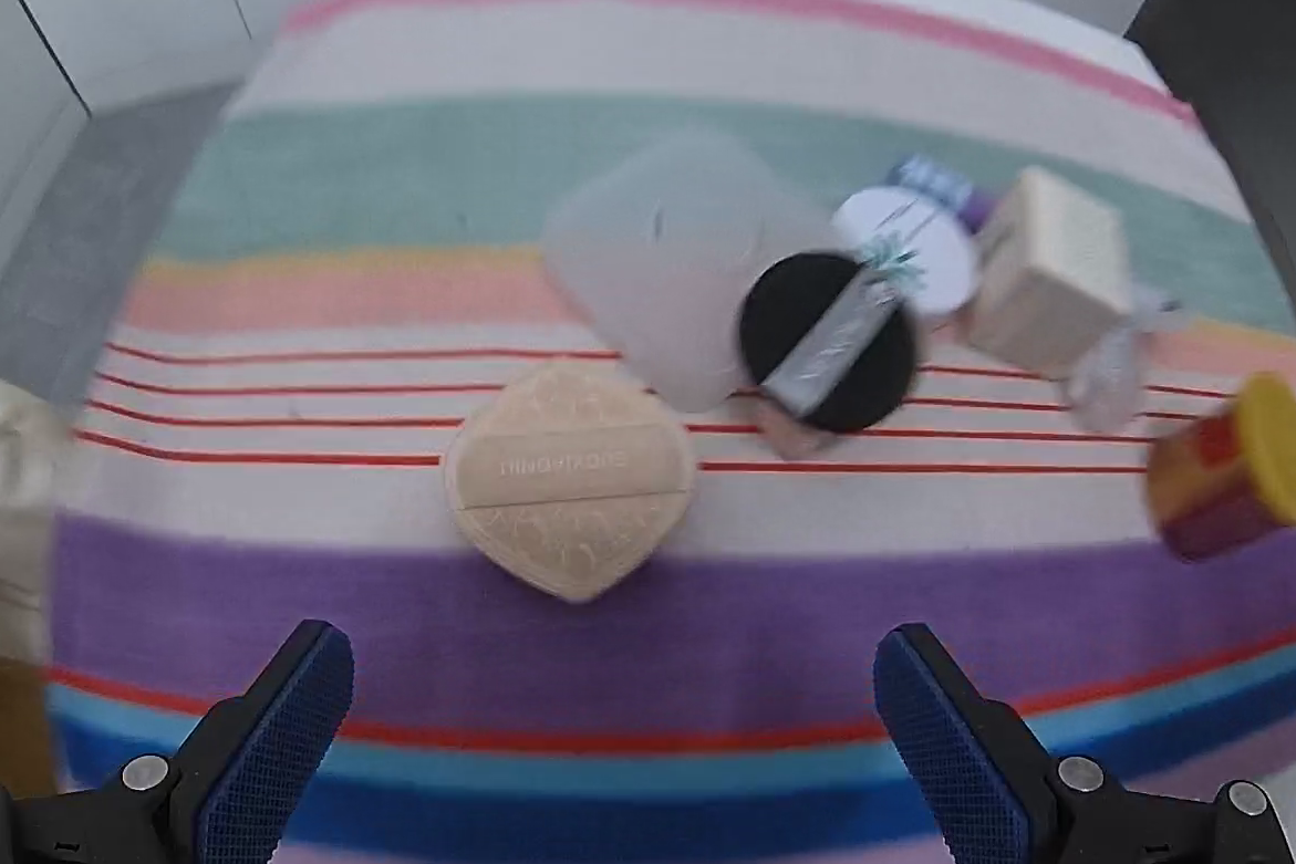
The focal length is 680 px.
- Is a finger opening of 14 cm wide enough for the beige puff? Reply YES or NO.
- YES
- With respect to the beige puff, does the striped cloth at (726, 623) appear down or up in the frame?
- down
